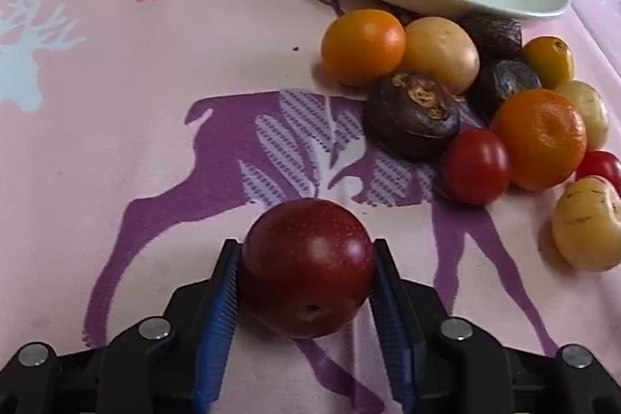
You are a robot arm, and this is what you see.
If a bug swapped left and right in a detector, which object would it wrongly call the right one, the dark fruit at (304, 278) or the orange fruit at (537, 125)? the dark fruit
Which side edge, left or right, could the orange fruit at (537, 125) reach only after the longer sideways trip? left
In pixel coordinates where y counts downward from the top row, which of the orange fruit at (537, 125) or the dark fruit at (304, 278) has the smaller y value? the orange fruit
